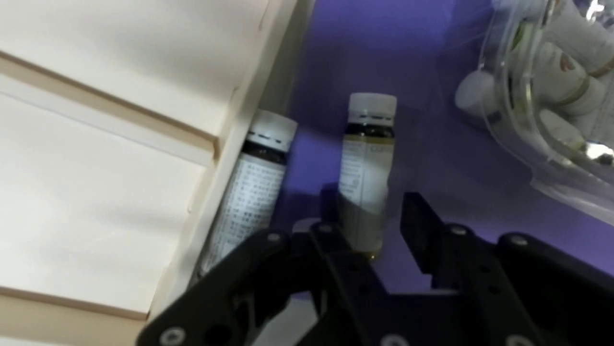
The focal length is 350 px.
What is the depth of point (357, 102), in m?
0.159
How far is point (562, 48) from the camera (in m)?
0.186
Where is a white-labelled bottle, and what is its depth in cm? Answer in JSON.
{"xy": [365, 168], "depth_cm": 15.5}
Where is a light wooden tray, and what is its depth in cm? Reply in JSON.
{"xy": [96, 211], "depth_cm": 14.8}
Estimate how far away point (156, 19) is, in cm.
14.3
